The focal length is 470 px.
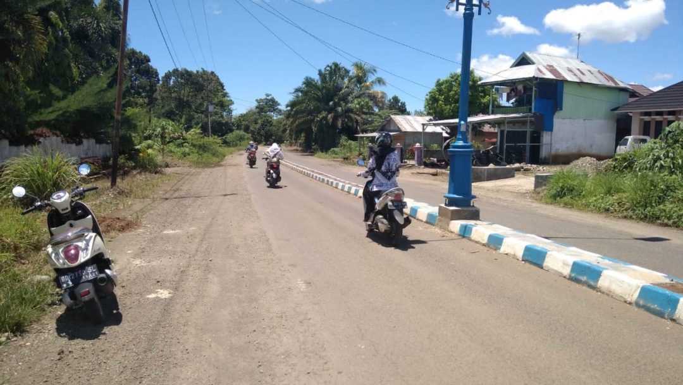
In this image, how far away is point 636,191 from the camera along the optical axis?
1042 centimetres

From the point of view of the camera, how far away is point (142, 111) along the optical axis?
2108 cm

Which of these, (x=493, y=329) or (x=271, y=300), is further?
(x=271, y=300)

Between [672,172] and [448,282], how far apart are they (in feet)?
29.5

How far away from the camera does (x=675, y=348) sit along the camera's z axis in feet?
11.8

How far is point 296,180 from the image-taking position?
63.5ft

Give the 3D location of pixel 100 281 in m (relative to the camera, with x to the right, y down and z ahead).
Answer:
(-2.20, 0.81, 4.30)

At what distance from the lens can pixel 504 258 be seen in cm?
638

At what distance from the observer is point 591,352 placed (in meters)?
3.55

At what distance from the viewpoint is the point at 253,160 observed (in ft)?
88.7

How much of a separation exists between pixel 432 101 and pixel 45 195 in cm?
3677

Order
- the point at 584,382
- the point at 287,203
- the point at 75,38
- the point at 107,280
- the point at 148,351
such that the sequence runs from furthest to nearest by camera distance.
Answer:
the point at 75,38
the point at 287,203
the point at 107,280
the point at 148,351
the point at 584,382

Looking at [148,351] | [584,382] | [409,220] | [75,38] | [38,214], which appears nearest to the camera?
[584,382]

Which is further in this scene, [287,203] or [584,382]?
[287,203]

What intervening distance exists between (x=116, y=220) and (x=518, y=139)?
24740mm

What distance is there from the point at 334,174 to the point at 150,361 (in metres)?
20.6

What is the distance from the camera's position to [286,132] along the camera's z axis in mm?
56688

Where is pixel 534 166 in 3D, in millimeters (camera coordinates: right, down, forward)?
(10127, -1380, 24766)

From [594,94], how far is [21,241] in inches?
1193

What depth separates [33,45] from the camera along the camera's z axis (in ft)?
31.9

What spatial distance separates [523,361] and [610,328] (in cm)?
113

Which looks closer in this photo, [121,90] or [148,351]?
[148,351]

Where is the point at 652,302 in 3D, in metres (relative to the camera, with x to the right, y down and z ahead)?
(2.89, 1.02, 4.36)
